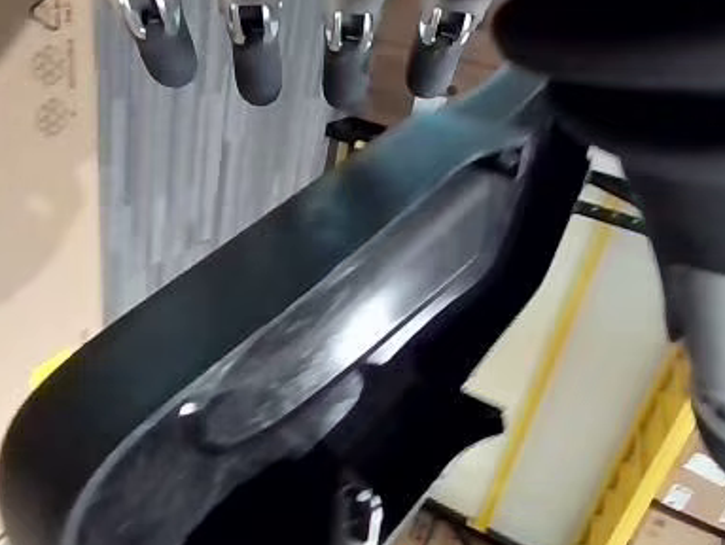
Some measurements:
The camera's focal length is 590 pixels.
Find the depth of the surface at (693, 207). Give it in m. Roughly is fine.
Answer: Around 0.07 m.
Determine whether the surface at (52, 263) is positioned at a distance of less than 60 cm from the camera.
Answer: yep
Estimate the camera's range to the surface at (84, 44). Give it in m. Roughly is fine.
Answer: The depth is 0.36 m.
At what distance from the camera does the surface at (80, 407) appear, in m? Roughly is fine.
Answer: Estimated at 0.12 m.
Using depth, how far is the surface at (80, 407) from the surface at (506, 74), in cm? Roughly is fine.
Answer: approx 17 cm
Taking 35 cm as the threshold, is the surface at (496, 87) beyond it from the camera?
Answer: nope
